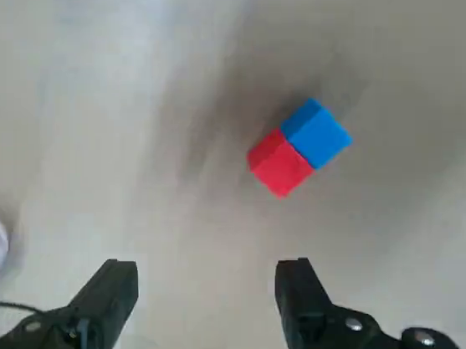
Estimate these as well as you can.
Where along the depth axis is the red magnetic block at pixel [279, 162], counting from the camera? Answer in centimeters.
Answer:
23.7
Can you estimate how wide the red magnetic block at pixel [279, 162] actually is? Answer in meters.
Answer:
0.045
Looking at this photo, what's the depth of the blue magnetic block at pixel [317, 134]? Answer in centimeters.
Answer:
23.0
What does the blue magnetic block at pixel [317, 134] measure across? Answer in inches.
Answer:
1.7
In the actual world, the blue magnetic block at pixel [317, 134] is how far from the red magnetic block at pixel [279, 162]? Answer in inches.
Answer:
1.3
